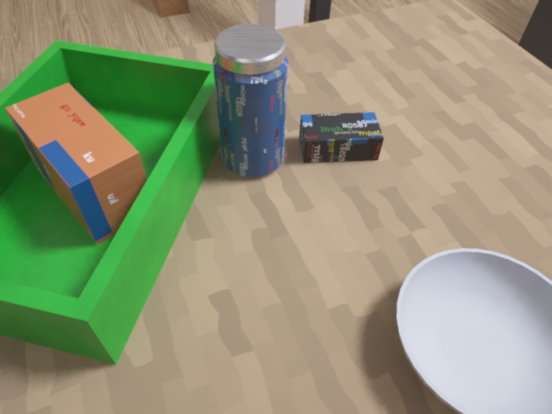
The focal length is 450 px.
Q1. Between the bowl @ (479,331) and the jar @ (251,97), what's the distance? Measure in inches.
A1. 10.7

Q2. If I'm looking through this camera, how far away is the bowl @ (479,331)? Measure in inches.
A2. 14.4

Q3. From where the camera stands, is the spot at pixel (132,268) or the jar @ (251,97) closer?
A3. spot at pixel (132,268)

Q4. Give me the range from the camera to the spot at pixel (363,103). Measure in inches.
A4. 22.2

